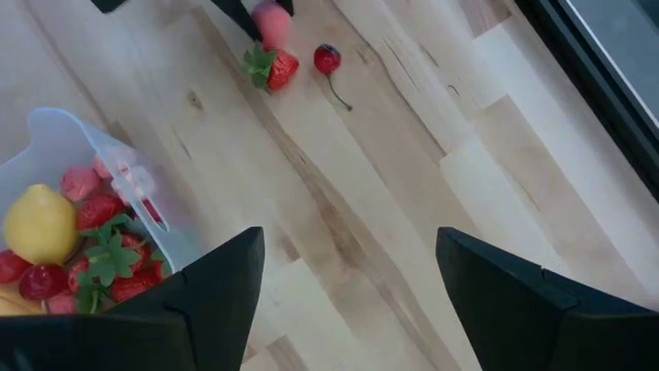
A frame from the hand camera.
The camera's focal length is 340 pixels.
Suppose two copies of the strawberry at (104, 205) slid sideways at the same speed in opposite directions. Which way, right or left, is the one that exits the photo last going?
right
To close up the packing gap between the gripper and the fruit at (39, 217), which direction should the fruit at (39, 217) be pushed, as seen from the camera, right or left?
right
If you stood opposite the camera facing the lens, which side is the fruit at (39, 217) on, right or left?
right
